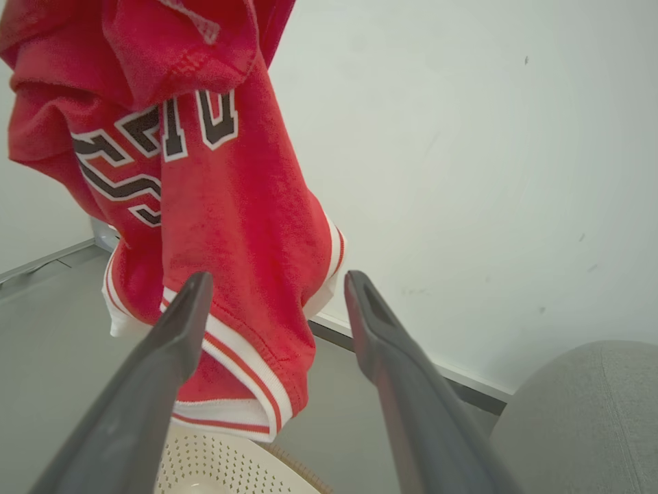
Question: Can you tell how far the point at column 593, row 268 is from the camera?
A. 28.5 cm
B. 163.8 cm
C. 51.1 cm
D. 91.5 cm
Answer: C. 51.1 cm

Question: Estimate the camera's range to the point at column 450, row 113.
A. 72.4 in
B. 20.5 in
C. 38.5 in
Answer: B. 20.5 in

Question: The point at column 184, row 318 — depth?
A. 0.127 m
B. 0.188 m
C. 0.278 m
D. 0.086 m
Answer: D. 0.086 m

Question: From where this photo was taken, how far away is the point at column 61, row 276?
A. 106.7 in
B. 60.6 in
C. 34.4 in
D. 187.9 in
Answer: C. 34.4 in

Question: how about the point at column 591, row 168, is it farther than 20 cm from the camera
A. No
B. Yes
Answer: B. Yes

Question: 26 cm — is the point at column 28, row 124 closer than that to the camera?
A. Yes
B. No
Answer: A. Yes

